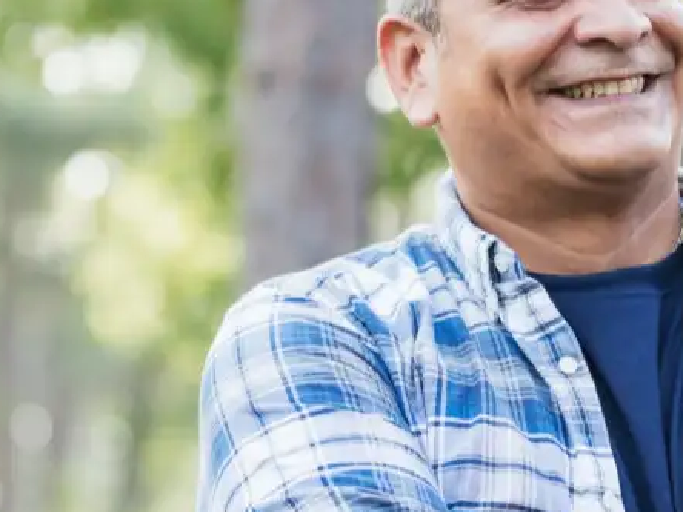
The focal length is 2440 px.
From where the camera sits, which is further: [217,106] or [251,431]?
[217,106]

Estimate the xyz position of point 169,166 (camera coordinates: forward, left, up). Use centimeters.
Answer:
(1504, 106, 55)

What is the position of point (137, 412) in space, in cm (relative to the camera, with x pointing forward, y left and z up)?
(4692, 392, -302)

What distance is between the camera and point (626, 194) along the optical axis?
2.66 meters

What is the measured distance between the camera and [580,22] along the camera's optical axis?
104 inches

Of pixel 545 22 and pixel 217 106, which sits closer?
pixel 545 22

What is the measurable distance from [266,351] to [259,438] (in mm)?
103

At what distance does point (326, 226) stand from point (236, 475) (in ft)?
18.9

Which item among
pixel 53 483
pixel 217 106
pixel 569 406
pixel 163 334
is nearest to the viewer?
pixel 569 406

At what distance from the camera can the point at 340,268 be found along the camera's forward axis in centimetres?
268

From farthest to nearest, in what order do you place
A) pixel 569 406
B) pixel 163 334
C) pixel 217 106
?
pixel 163 334 → pixel 217 106 → pixel 569 406

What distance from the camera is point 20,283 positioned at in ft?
166

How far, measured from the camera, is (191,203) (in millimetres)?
15769

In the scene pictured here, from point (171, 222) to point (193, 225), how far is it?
134 centimetres

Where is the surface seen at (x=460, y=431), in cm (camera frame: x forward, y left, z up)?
(252, -12, -18)

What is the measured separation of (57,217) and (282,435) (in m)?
46.3

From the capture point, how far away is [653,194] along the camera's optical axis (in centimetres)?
269

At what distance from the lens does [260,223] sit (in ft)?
27.4

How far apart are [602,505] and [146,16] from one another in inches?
418

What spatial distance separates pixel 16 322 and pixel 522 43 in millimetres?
54784

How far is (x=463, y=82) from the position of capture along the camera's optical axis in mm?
2734

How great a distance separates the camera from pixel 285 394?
255 cm
